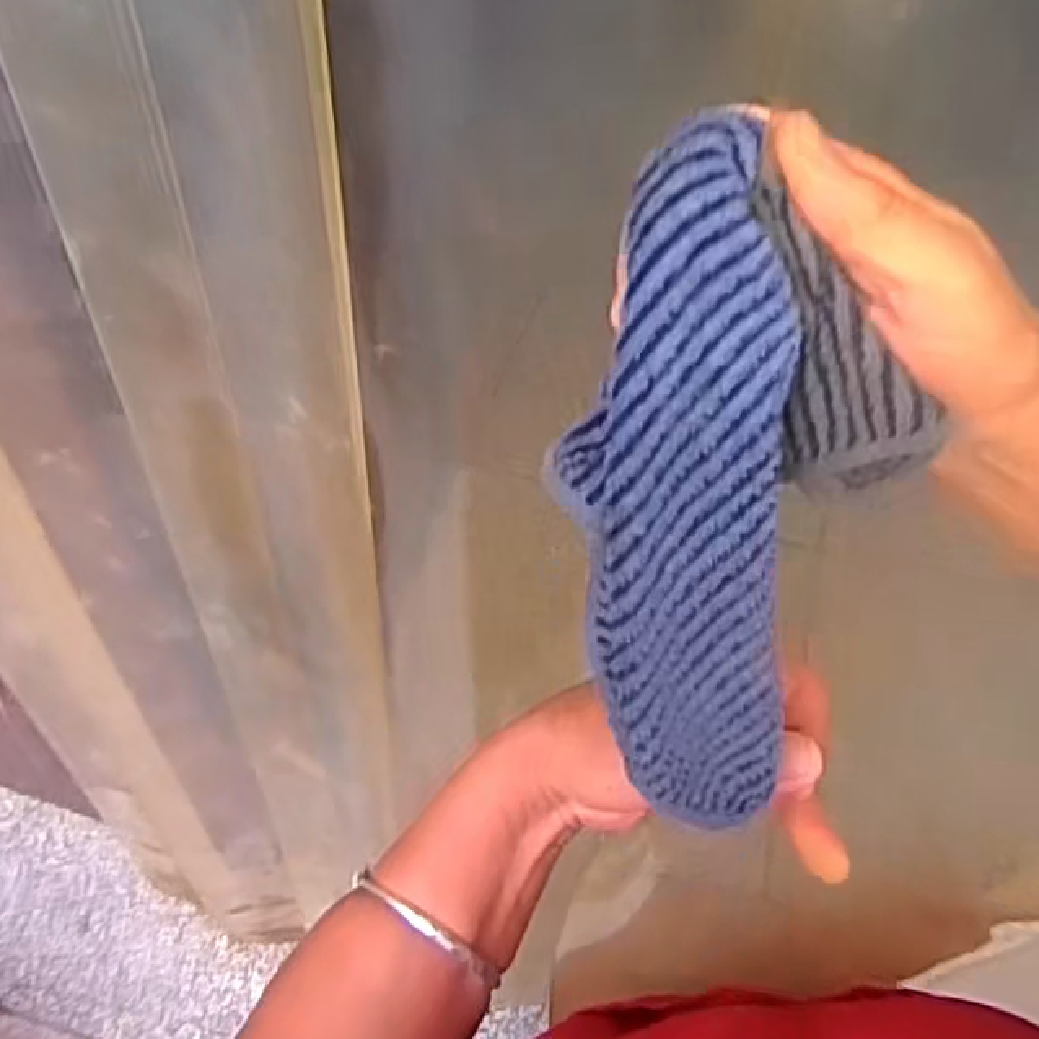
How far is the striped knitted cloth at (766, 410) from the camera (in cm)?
29.9
